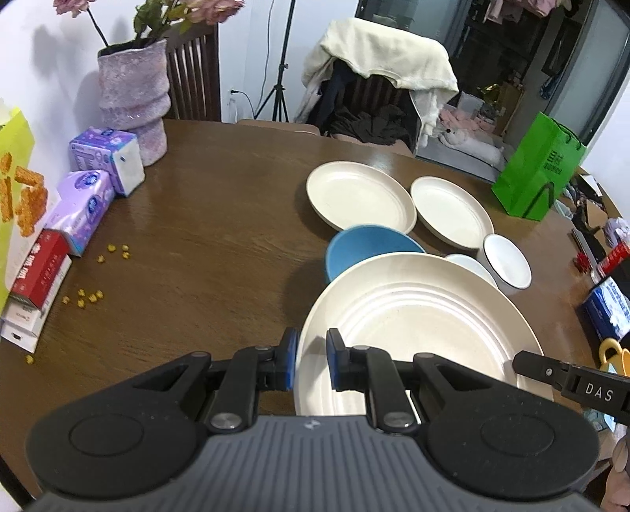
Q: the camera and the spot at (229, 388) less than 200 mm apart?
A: Yep.
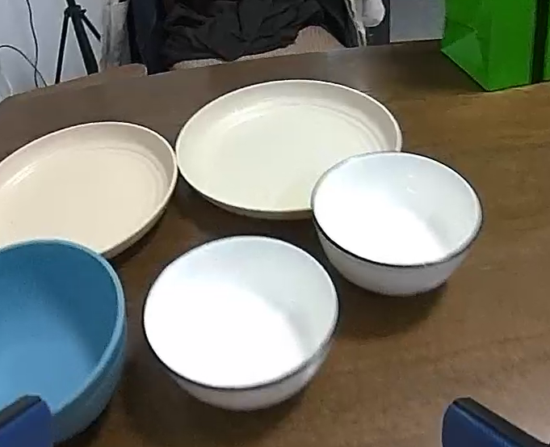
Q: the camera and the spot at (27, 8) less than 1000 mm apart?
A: Nope.
